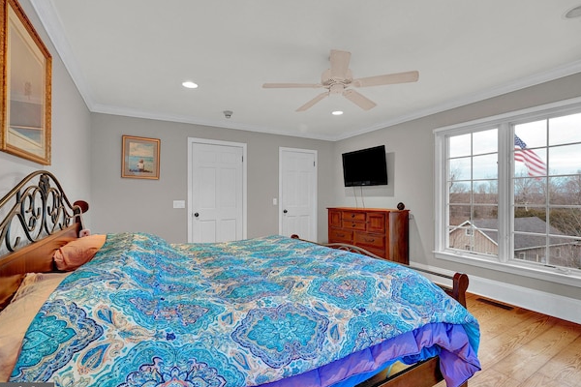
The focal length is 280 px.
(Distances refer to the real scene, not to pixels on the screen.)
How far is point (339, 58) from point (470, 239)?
118 inches

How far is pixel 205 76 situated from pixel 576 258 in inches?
166

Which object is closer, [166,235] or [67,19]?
[67,19]

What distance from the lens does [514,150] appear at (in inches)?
128

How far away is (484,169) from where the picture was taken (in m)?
3.53

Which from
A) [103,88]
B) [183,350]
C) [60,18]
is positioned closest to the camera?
[183,350]

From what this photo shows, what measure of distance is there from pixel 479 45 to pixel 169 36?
2.54m

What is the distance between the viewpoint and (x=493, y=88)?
3.25 m

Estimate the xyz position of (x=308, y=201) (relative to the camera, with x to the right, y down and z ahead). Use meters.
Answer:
(0.36, 0.17, 5.67)

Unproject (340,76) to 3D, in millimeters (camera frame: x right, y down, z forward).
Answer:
(411, -957, 2346)

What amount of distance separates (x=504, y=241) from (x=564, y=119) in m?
1.42

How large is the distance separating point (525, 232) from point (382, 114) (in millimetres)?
2393

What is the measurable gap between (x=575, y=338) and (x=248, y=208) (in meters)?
4.26

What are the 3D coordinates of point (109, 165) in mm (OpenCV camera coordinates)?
(-2532, -384, 4070)

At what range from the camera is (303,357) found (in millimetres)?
1107

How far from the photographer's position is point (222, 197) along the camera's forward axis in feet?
15.8

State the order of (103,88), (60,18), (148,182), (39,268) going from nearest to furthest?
(39,268) < (60,18) < (103,88) < (148,182)

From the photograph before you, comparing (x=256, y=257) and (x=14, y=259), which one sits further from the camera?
(x=256, y=257)

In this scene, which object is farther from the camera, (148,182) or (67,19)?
(148,182)

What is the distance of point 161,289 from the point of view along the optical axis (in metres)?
1.45

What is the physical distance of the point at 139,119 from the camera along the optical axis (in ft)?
13.9

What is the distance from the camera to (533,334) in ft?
8.21

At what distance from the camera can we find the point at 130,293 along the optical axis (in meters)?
1.13
